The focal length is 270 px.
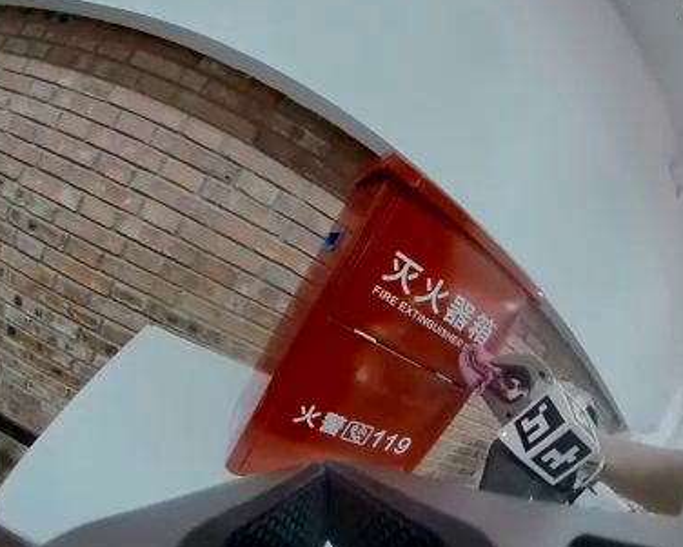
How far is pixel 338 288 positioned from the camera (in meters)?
0.348

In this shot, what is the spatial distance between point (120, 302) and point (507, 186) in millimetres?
1135

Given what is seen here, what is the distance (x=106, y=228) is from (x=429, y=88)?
0.893 metres

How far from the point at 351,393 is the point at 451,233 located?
0.875 feet

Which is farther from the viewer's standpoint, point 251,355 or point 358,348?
point 251,355

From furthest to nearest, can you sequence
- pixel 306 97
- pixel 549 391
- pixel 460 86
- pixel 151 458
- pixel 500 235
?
1. pixel 500 235
2. pixel 460 86
3. pixel 306 97
4. pixel 151 458
5. pixel 549 391

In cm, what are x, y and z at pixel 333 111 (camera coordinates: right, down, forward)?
(-1.5, -37.6, 61.2)

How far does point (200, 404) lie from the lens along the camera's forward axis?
18.71 inches

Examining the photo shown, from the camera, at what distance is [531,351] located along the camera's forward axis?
107.9 centimetres

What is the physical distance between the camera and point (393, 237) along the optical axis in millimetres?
355

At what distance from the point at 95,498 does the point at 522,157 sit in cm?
117.9

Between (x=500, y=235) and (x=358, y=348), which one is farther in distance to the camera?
(x=500, y=235)

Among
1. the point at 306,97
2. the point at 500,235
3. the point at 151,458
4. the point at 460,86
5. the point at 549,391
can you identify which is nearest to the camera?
the point at 549,391

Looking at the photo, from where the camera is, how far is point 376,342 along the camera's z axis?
37.1 cm

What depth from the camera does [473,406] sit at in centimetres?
103.2

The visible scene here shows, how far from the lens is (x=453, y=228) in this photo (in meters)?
0.372

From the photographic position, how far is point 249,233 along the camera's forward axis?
704 millimetres

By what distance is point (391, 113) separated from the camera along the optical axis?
62.0cm

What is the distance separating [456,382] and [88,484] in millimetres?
563

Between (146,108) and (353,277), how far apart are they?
71.5 cm

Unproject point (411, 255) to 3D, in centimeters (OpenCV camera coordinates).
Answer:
(9.2, -2.5, 36.4)

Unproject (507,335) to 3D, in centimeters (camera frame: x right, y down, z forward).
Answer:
(28.6, 9.6, 42.6)
